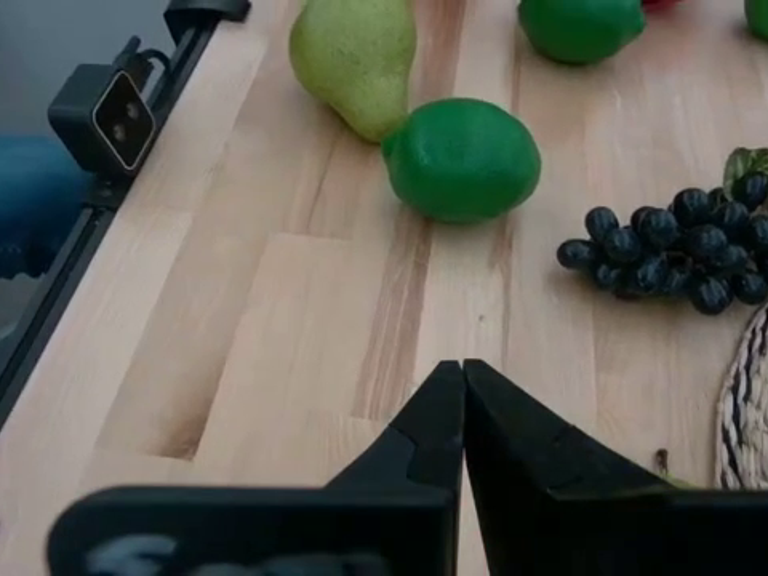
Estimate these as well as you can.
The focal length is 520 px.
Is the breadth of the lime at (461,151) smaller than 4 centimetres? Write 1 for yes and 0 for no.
0
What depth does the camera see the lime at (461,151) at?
26.2 centimetres.
